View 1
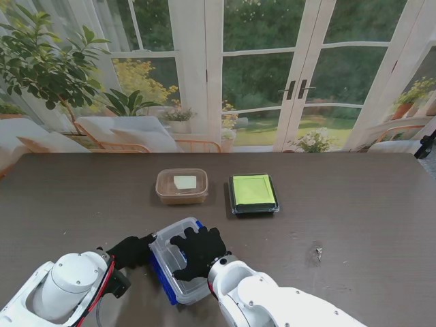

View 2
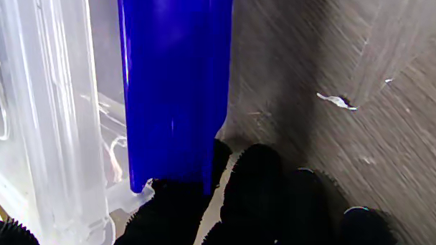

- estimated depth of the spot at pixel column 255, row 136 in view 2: 14.6 cm
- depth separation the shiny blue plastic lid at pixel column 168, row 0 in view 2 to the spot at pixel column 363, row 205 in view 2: 3.6 cm
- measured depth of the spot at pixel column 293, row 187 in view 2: 12.9 cm
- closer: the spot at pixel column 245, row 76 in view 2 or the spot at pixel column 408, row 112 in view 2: the spot at pixel column 408, row 112 in view 2
